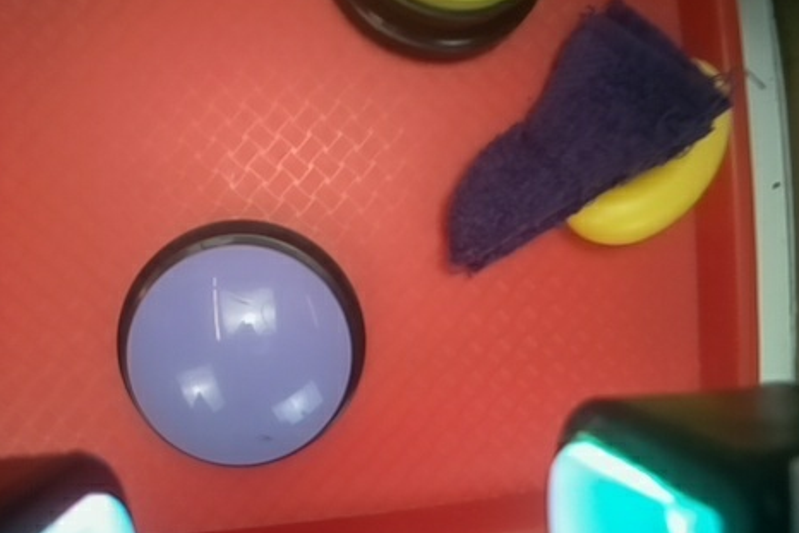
With the gripper at the image centre, which of its sides is more likely to bump the tray at (4, 124), left or right? Format: JSON
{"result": "left"}

If you swept your gaze across the photo from one side edge to the other, which edge, left or right, should you start from to reach the purple button at (239, 355) as early as possible? Format: JSON
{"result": "left"}

